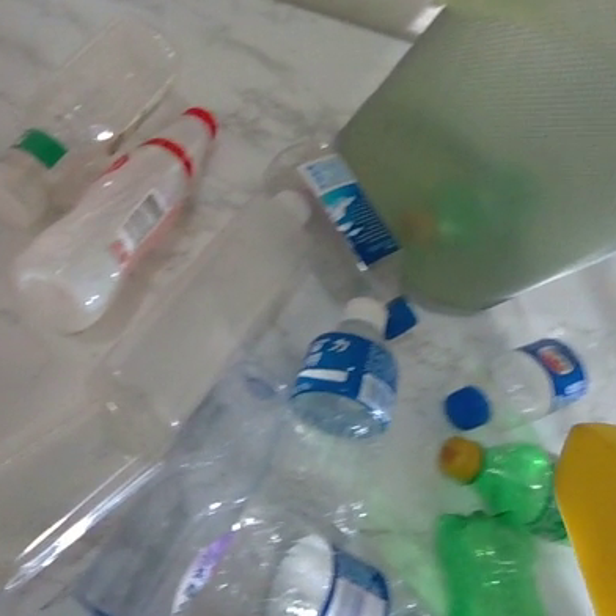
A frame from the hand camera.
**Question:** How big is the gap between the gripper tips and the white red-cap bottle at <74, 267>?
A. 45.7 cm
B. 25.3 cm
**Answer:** B.

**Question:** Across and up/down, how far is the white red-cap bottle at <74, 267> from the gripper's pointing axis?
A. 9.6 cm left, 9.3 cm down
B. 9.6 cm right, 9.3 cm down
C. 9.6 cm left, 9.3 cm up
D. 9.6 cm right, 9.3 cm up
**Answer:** A.

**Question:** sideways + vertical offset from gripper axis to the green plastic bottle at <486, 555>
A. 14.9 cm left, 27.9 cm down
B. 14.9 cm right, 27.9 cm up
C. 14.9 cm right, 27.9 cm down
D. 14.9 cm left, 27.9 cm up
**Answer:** C.

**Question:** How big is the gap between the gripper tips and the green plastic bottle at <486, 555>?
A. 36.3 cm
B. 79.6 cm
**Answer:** A.

